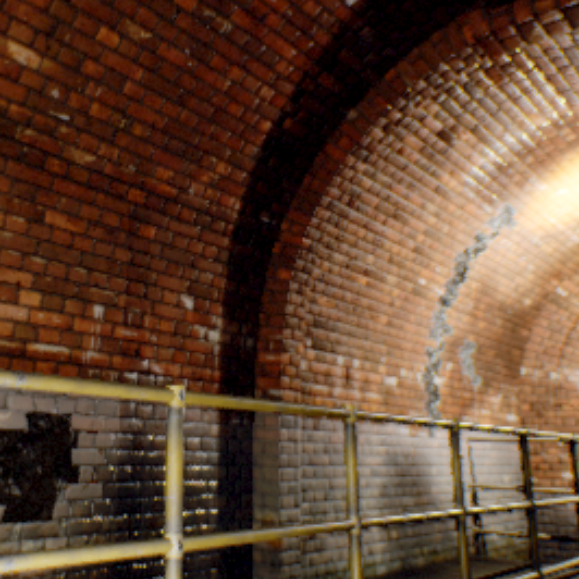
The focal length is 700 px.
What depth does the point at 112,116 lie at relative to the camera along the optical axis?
150 inches

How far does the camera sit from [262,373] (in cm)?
522

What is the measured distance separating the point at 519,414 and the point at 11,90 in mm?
8424

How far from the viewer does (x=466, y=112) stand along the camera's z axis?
5956 mm

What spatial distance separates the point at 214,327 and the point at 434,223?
9.63 ft

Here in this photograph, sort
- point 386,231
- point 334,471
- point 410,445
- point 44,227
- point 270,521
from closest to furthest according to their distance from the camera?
point 44,227
point 270,521
point 334,471
point 386,231
point 410,445

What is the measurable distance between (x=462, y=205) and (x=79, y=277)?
4340 millimetres

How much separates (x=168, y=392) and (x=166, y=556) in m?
0.54

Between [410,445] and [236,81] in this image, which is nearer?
[236,81]

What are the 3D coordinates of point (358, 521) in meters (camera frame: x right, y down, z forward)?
(0.28, 1.07, 3.39)

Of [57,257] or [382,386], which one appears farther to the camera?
[382,386]

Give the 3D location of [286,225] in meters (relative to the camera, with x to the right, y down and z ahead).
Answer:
(-0.07, -0.48, 5.33)

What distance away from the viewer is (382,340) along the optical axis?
22.8 ft

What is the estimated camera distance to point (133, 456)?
13.5ft

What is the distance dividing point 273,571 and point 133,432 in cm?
152

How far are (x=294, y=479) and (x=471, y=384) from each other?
4.10 m

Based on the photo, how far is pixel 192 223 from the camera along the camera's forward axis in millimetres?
4599

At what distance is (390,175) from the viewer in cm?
607

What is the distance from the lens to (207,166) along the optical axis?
4.54 meters

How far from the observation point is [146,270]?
4.31 metres

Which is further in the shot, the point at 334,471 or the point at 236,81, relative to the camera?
the point at 334,471

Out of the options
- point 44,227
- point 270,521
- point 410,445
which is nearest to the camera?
point 44,227

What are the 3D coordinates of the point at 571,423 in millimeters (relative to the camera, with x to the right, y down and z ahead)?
(3400, 1685, 9915)
